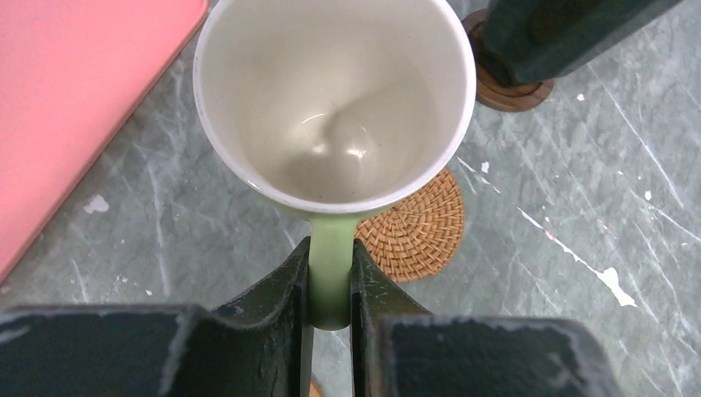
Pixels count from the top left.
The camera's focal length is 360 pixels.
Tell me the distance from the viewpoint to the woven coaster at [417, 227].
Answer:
24.0 cm
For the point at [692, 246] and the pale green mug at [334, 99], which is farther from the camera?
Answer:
the point at [692, 246]
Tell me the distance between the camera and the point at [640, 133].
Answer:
29.5 cm
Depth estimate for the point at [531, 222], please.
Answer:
26.2 cm
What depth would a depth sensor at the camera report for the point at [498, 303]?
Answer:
24.5 cm
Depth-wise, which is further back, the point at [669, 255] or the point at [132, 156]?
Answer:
the point at [669, 255]
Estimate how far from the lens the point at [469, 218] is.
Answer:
25.4 cm
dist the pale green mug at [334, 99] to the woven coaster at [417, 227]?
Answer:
11.4 cm
